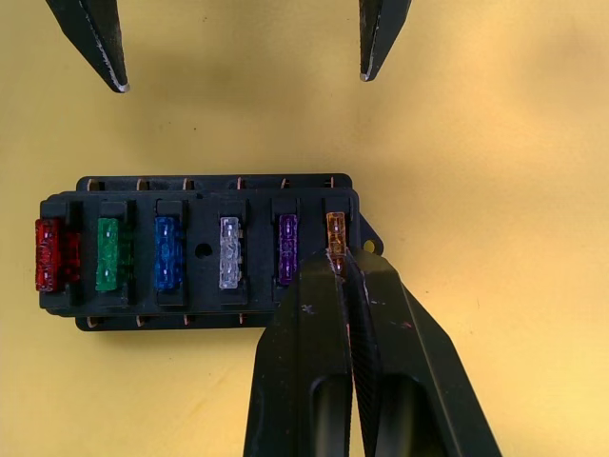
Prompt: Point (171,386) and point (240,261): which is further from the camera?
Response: Seen from the camera, of point (171,386) and point (240,261) the further one is point (171,386).

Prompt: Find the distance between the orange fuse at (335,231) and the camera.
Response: The orange fuse at (335,231) is at a depth of 10.6 centimeters.

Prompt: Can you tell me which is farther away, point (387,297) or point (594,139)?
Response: Comparing point (594,139) and point (387,297), the more distant object is point (594,139).

